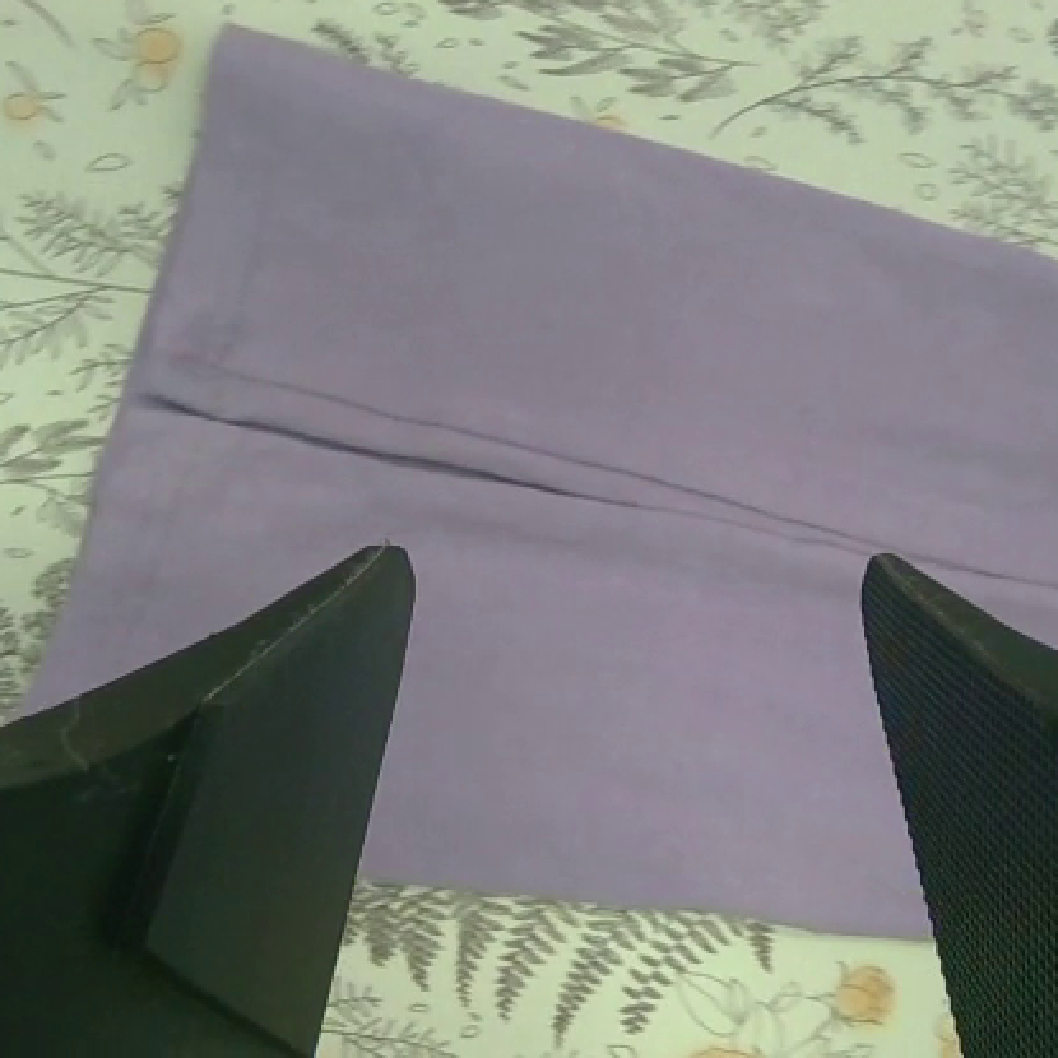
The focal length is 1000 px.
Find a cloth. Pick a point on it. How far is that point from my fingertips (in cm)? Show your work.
Where the fingertips would meet: pixel (628, 576), depth ≈ 14.9 cm
Cloth: pixel (638, 383), depth ≈ 31.3 cm
Forward = object depth - fingertip depth = 31.3 - 14.9 = 16.4 cm
Right of the fingertips ≈ 0.2 cm
Down from the fingertips ≈ -4.0 cm
Straight-line distance = √(forward² + right² + down²) = √(16.4² + 0.2² + (-4.0)²) = 16.9 cm
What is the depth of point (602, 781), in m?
0.302
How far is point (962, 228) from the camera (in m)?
0.338
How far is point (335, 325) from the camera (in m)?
0.299
